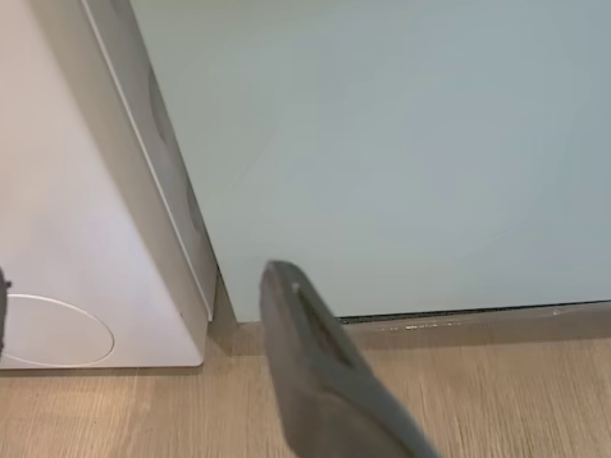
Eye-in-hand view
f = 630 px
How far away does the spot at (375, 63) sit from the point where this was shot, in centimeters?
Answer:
about 26.2 centimeters
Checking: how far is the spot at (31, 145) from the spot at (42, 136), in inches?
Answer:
about 0.4 inches
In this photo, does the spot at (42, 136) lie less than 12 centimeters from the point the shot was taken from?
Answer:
nope
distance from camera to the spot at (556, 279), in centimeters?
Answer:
about 39.8 centimeters
